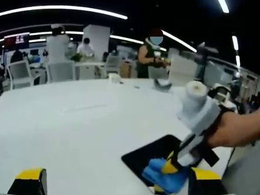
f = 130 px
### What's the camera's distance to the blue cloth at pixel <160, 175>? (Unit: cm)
23.5 cm.

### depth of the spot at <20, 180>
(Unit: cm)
5.1 cm.

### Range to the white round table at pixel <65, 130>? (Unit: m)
0.367 m.

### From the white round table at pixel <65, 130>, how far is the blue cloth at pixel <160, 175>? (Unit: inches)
12.6 in.

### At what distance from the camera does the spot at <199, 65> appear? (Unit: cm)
199.2 cm.

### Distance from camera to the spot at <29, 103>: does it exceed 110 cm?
No.

